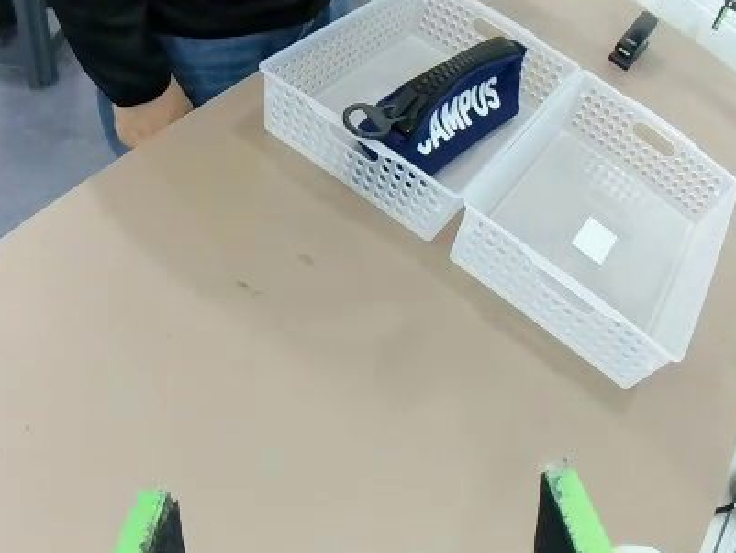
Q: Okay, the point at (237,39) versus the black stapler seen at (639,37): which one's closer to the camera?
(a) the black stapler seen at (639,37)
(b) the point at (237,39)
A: b
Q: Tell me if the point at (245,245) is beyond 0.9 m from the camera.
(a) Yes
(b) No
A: b
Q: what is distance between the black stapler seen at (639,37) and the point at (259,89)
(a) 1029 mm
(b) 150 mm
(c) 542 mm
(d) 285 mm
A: c
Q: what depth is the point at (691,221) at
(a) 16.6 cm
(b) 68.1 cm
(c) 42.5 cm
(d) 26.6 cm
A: b
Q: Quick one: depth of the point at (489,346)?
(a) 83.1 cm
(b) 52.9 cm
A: b
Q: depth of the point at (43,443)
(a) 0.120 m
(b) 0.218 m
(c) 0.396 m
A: c
